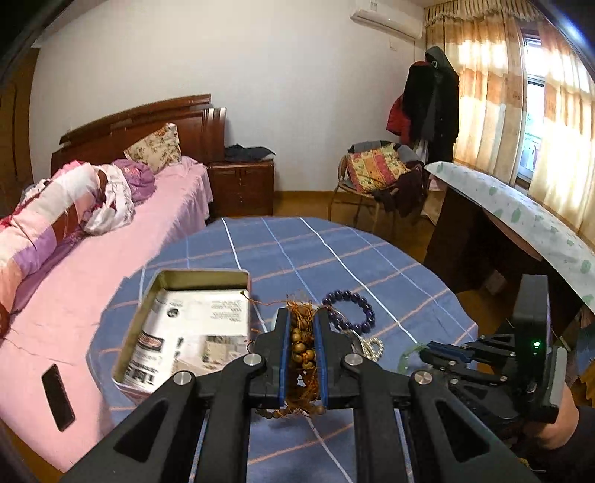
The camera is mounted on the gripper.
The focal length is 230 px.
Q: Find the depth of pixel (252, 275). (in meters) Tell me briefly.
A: Somewhere near 0.39 m.
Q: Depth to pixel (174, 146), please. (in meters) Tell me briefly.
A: Around 1.43 m.
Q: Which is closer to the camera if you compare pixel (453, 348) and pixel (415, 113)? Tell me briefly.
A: Pixel (453, 348), by the look of it.
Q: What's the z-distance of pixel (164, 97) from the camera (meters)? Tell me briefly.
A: Roughly 1.41 m from the viewpoint.
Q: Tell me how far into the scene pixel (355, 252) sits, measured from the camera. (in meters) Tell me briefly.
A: I'd estimate 0.46 m.
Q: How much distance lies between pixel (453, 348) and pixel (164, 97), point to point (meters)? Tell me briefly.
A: I get 2.39 m.
